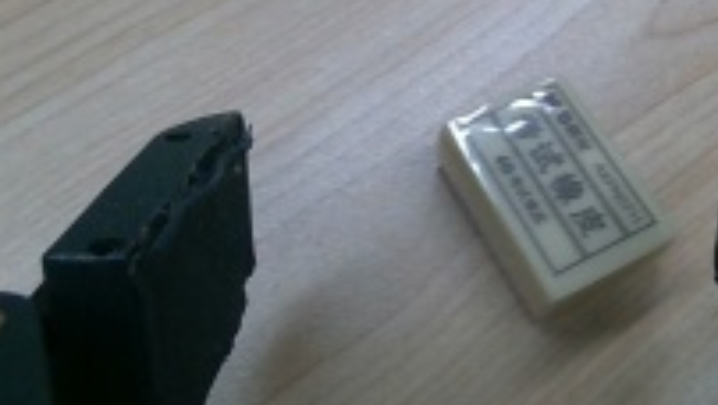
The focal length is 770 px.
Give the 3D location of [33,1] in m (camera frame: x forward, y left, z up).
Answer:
(0.148, 0.062, 0.039)

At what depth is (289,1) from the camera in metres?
0.146

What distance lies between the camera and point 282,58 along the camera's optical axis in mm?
141

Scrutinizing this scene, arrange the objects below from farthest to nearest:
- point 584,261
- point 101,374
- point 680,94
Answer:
point 680,94 → point 584,261 → point 101,374

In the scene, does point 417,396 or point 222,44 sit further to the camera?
point 222,44

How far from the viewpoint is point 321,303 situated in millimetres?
123

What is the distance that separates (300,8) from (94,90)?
0.040 m

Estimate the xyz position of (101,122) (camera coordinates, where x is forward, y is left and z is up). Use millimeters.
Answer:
(137, 45, 14)

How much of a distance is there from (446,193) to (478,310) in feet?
0.066

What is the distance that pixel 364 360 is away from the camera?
119 mm

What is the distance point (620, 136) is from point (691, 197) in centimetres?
1.6

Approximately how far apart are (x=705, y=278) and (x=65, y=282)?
0.096 m

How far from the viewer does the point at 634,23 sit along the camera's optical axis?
14.0cm

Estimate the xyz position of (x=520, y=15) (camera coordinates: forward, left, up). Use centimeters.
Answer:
(14.2, -3.1, 3.5)

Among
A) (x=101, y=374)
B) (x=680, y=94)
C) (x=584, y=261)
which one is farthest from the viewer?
(x=680, y=94)

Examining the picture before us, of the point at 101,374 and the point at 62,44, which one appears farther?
the point at 62,44

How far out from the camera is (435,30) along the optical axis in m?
0.142

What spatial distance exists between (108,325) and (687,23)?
119mm

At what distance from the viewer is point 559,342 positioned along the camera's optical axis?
0.118m

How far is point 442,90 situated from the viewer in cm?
13.6

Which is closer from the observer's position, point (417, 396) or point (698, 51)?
point (417, 396)

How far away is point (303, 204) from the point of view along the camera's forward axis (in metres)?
0.129

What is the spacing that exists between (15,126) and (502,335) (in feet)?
0.295
